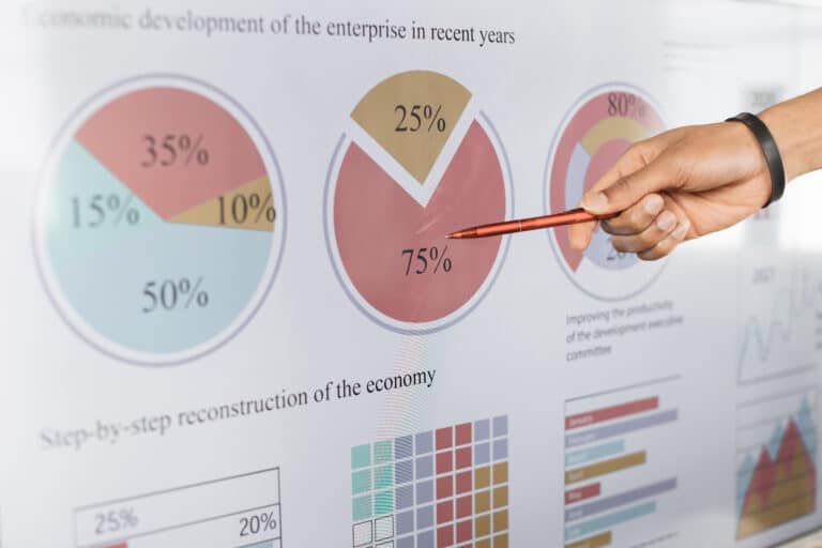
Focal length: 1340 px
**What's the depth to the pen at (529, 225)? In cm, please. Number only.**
82.1

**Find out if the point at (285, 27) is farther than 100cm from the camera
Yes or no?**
No

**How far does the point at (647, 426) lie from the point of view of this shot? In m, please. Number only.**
0.974

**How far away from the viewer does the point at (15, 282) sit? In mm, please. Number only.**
707

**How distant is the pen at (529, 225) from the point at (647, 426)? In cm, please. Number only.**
23.1

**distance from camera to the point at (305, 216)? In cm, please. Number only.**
79.2

